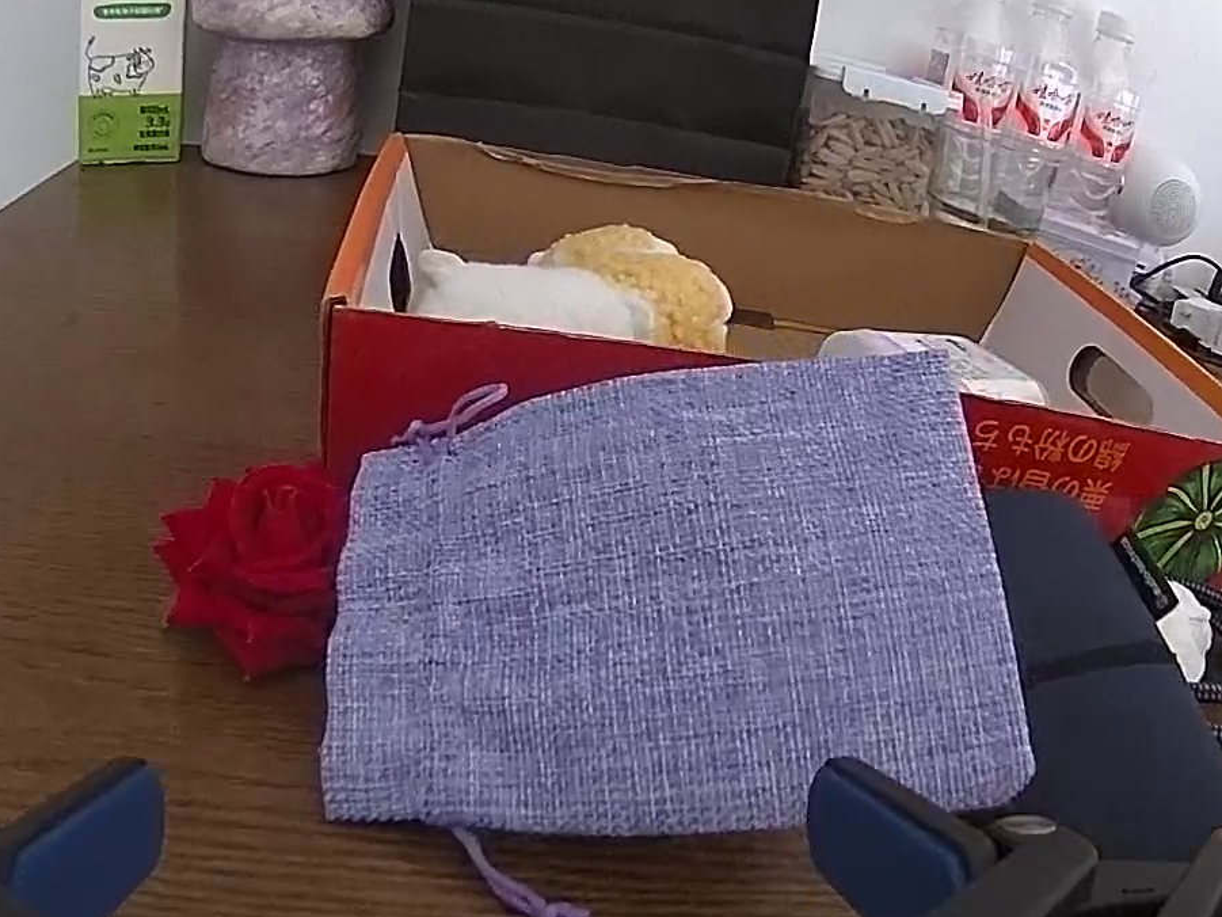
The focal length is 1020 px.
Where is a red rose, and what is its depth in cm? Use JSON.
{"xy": [250, 559], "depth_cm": 23.2}
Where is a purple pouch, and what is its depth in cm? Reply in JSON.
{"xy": [619, 609], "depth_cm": 20.5}
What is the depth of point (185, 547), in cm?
24.7
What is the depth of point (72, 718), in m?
0.22
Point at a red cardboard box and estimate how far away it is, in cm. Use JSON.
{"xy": [1139, 437], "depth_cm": 26.7}
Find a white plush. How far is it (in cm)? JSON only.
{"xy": [544, 296], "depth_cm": 34.1}
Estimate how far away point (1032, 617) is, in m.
0.23
